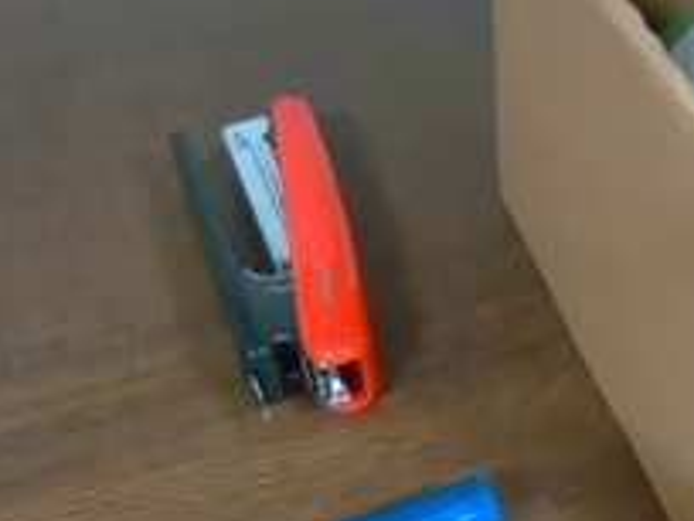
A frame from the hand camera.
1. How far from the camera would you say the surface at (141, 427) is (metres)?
0.276m
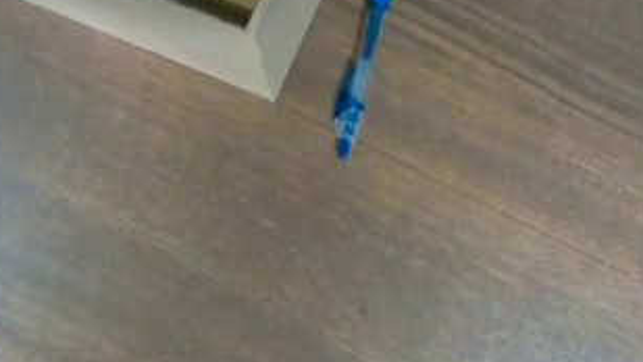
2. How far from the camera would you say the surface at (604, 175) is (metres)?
0.381m
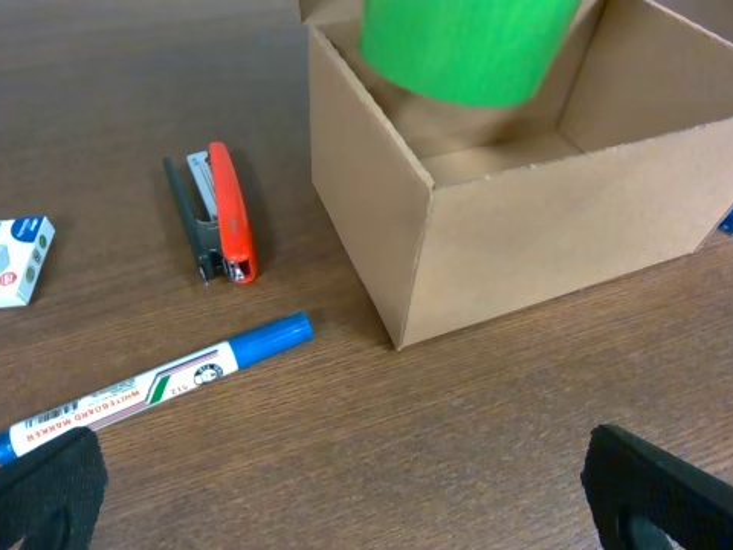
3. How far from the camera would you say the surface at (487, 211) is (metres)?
0.179m
